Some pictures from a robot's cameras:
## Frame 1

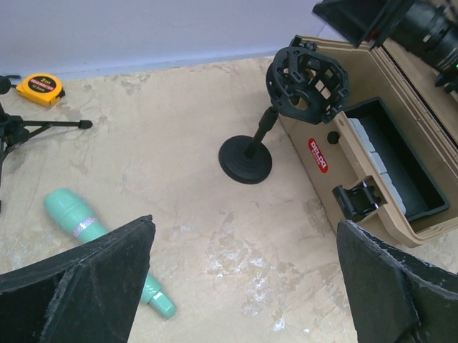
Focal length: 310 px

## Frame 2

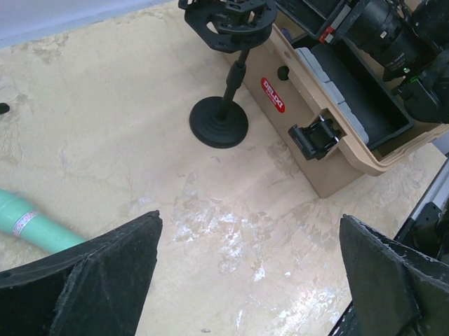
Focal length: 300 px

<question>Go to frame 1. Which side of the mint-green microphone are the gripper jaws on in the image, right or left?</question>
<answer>right</answer>
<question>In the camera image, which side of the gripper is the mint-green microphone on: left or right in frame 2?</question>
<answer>left</answer>
